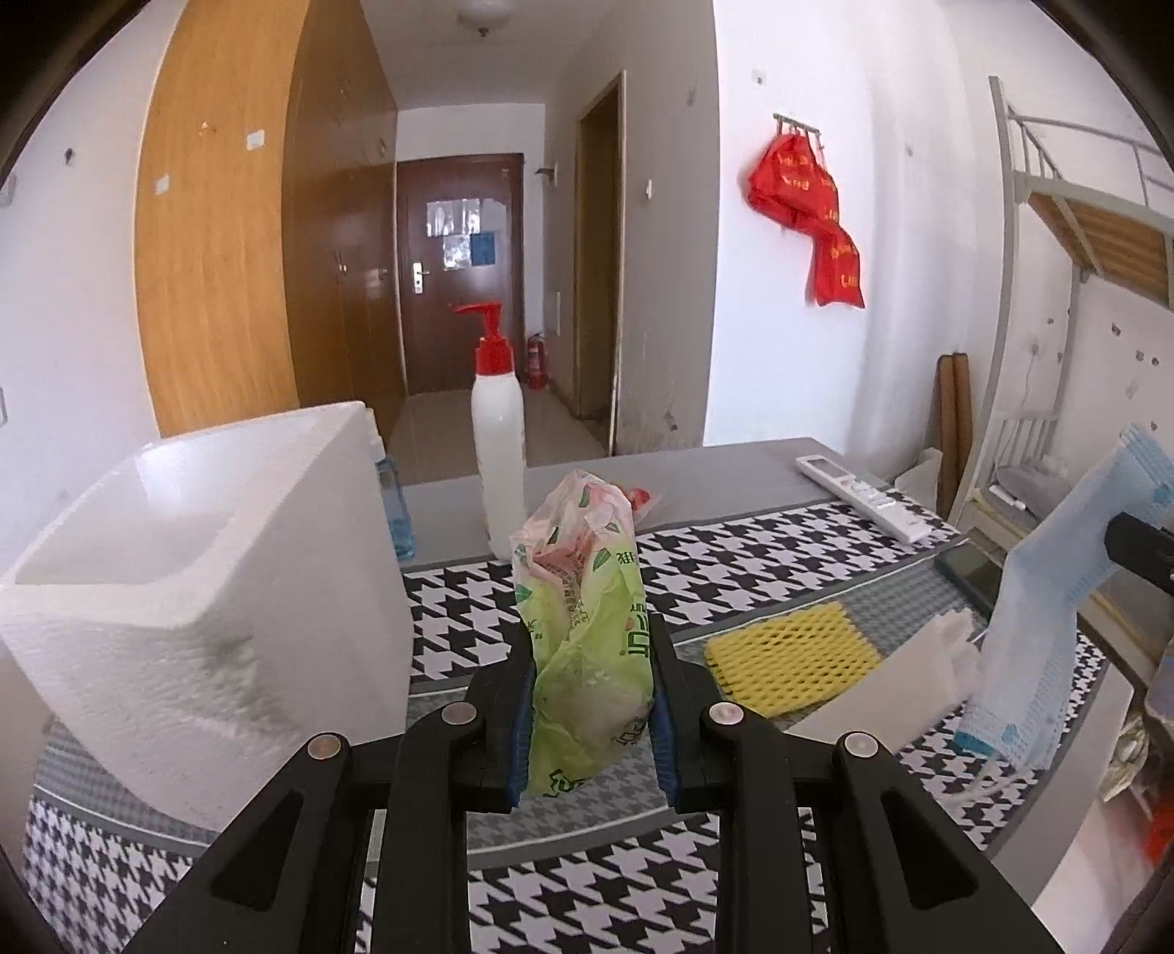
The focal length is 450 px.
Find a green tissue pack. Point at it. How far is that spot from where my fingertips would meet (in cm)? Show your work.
Where the fingertips would meet: at (589, 628), depth ≈ 13.1 cm
Green tissue pack: at (588, 624), depth ≈ 9.6 cm
Ahead = object depth - fingertip depth = 9.6 - 13.1 = -3.5 cm
Right of the fingertips ≈ 0.0 cm
Down from the fingertips ≈ -1.0 cm
Distance = √(ahead² + right² + down²) = √((-3.5)² + 0.0² + (-1.0)²) = 3.6 cm
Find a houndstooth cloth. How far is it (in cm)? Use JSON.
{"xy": [734, 573], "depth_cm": 35.0}
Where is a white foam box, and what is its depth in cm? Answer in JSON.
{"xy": [213, 588], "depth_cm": 8.0}
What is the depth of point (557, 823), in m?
0.178
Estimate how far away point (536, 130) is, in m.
2.706
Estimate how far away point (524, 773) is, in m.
0.076
